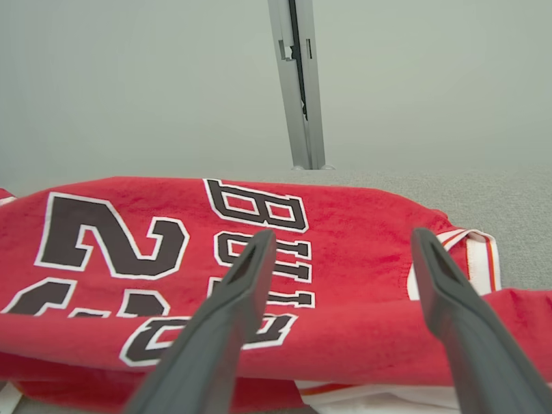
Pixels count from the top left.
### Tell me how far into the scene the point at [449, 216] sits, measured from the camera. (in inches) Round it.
Looks like 12 in.

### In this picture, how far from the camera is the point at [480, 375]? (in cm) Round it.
Its depth is about 6 cm.

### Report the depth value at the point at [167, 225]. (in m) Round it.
The depth is 0.22 m.

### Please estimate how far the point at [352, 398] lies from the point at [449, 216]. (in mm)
Roughly 207 mm.

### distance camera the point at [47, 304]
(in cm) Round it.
About 20 cm from the camera.

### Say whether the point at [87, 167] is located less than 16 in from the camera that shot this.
no

